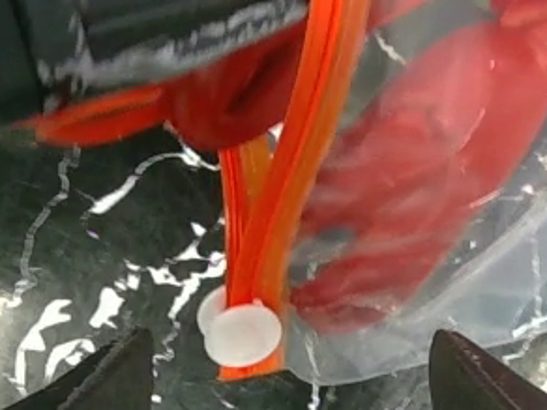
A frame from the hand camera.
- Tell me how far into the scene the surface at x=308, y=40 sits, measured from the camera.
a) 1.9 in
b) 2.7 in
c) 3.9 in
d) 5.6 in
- c)
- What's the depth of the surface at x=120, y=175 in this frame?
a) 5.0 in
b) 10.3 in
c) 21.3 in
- b)
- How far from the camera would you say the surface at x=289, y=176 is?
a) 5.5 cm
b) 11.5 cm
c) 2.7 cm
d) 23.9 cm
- b)
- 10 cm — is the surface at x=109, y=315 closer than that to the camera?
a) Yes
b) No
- b)
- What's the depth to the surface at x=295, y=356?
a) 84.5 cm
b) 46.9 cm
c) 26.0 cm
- c)
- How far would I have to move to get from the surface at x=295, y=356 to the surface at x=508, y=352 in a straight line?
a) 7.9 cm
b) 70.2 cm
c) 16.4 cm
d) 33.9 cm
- a)
